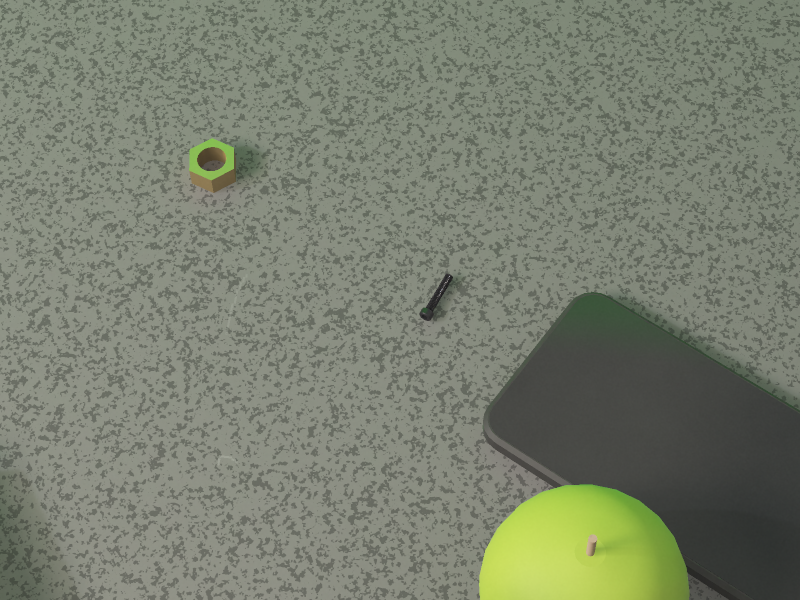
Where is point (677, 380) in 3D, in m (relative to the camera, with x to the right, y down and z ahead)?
(0.093, 0.027, 0.606)

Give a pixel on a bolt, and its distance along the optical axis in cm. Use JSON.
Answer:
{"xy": [435, 298], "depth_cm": 63.0}

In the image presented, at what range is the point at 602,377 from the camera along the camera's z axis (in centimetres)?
60.8

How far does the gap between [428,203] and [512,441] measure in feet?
0.34

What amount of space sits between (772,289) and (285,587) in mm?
199

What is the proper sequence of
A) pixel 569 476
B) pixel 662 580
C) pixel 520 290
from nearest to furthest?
1. pixel 662 580
2. pixel 569 476
3. pixel 520 290

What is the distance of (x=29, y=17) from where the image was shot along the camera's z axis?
0.70 metres

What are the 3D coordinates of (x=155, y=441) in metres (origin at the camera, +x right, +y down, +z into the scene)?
(-0.082, 0.047, 0.608)

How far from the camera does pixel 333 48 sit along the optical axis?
0.69 m

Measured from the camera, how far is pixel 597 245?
643mm

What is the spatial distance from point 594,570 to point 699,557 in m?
0.07

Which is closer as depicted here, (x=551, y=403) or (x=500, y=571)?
(x=500, y=571)

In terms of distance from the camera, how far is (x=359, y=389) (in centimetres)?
61.6

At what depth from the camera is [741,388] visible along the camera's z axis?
605 mm

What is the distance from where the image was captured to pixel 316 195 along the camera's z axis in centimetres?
65.6

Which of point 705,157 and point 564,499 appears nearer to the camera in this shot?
point 564,499

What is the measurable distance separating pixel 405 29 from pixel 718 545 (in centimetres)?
23.7

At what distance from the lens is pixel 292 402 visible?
2.015ft
